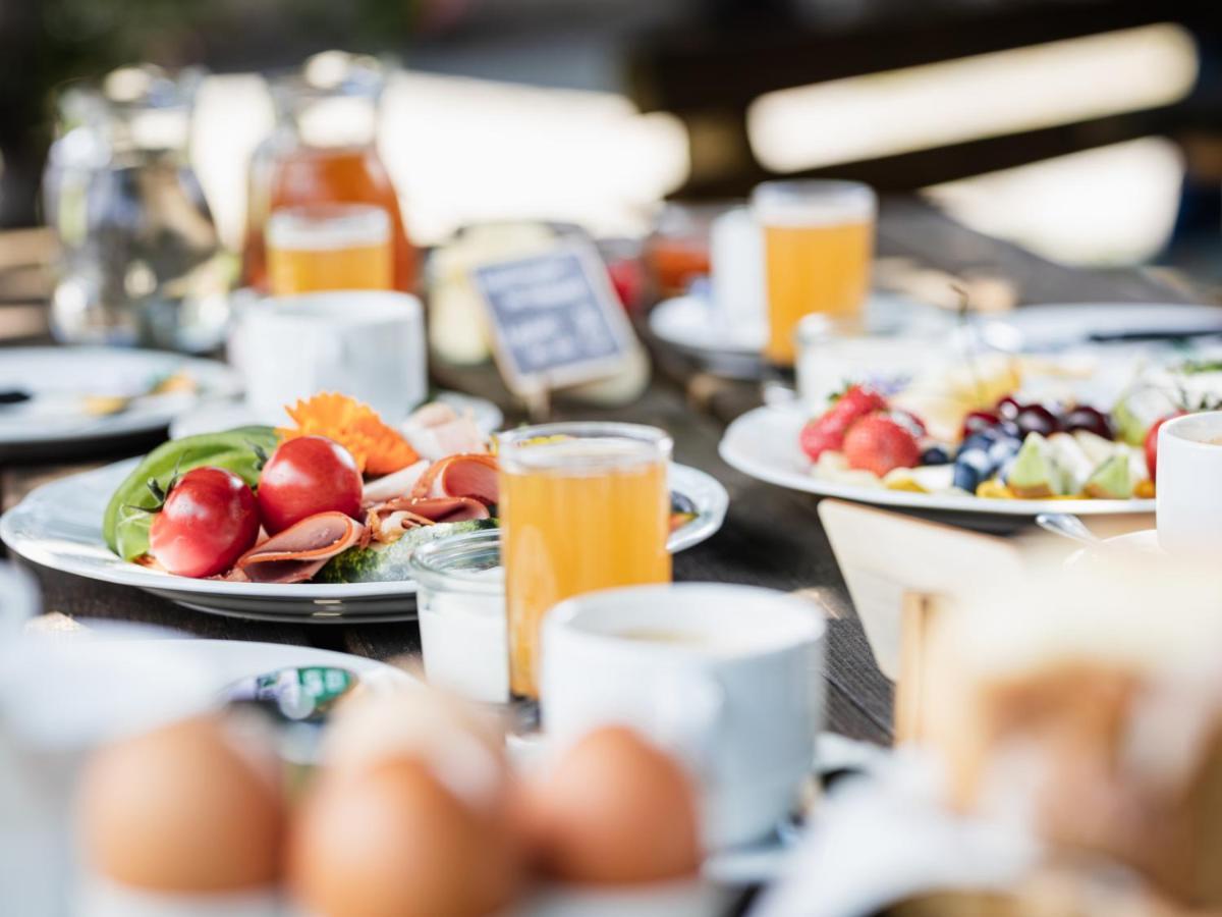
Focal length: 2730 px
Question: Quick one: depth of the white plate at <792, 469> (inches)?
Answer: 52.5 inches

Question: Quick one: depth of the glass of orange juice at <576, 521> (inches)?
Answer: 37.7 inches

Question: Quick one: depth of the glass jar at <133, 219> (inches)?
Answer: 69.5 inches

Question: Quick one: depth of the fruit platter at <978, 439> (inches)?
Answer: 49.9 inches

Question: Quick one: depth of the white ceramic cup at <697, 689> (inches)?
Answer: 31.7 inches

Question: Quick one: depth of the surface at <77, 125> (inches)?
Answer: 71.2 inches

